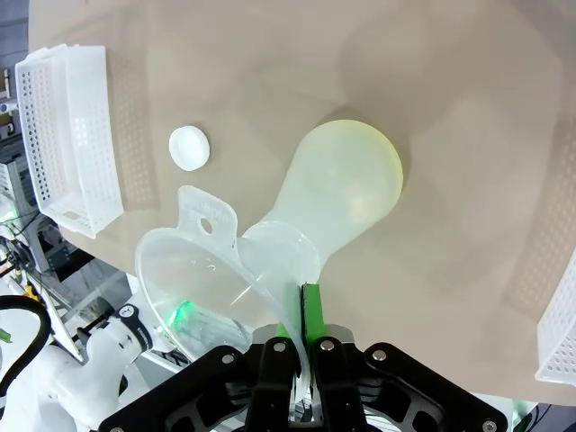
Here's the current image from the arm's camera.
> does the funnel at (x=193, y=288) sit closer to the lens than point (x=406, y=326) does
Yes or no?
yes
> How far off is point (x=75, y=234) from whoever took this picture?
0.613m from the camera.
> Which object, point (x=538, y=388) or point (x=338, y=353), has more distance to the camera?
That's point (x=538, y=388).
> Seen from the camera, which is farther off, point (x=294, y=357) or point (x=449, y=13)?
My answer is point (x=449, y=13).
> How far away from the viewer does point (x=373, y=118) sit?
Approximately 0.277m.
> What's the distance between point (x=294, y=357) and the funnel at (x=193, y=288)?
Straight line: 0.075m.
